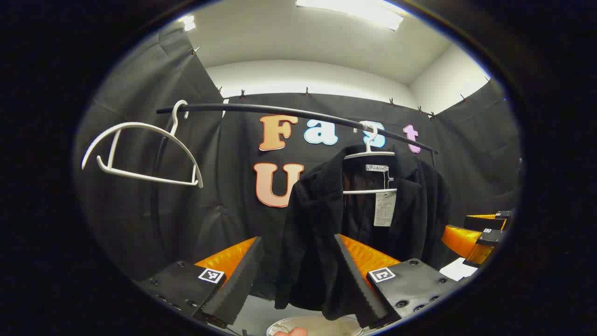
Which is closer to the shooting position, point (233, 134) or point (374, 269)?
point (374, 269)

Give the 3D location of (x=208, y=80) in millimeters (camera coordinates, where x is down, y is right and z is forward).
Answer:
(-769, -680, 778)

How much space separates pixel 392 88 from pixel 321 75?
3.710ft

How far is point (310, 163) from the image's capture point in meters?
0.960

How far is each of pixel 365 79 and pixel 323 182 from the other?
6.909 ft

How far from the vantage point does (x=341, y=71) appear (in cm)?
155.4

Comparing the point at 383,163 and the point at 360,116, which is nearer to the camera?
the point at 383,163

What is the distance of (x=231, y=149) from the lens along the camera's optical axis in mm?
1029

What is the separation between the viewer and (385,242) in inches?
10.04

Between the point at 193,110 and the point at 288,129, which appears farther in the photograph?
the point at 288,129

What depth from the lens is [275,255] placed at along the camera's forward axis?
0.874 meters

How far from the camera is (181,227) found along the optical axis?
55.6cm

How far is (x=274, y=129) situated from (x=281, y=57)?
1556mm

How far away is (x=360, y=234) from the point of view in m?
0.290

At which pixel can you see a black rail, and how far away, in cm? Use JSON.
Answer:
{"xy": [280, 111], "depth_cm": 29.7}

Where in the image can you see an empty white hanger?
(140, 156)

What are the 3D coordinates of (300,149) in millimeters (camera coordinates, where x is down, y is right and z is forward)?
(-151, 14, 989)

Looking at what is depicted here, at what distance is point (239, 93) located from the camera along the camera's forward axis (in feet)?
3.821

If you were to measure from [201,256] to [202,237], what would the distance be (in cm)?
15.0

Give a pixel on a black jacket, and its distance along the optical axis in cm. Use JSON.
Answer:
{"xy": [326, 224], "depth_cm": 28.7}
